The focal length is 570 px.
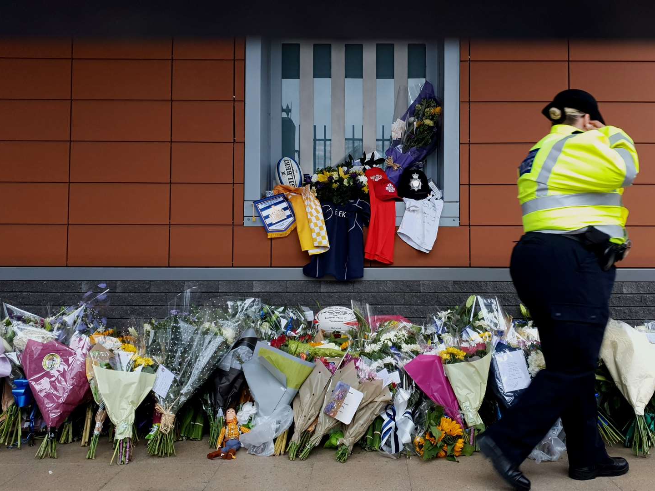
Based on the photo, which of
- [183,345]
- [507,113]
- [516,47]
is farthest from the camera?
[507,113]

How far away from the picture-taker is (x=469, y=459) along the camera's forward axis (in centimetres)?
313

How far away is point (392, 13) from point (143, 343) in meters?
2.94

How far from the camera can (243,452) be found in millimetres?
3369

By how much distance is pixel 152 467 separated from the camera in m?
3.18

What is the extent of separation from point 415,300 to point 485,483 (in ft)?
8.46

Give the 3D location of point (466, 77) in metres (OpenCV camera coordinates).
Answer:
(1.30, -1.57, 5.25)

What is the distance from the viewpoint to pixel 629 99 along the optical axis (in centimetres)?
516

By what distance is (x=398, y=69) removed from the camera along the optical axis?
5.72 m

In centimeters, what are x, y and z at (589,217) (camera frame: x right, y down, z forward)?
(119, -13, 251)

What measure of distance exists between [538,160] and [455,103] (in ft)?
9.36

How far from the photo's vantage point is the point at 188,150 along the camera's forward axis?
542 centimetres

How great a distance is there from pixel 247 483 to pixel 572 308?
1796 millimetres

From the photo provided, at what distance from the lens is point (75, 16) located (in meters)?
1.20

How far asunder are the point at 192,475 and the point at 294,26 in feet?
8.49

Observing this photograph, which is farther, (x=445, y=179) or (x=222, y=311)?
(x=445, y=179)

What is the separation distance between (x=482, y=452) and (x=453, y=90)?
142 inches

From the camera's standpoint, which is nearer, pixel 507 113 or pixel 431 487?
pixel 431 487

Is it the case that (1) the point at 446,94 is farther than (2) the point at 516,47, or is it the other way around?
(1) the point at 446,94

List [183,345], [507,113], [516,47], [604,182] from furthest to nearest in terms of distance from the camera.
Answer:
1. [507,113]
2. [183,345]
3. [604,182]
4. [516,47]

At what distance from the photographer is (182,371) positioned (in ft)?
10.9

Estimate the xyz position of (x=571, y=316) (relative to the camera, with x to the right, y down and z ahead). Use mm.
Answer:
(1058, 309, 2411)

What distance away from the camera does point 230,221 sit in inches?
212
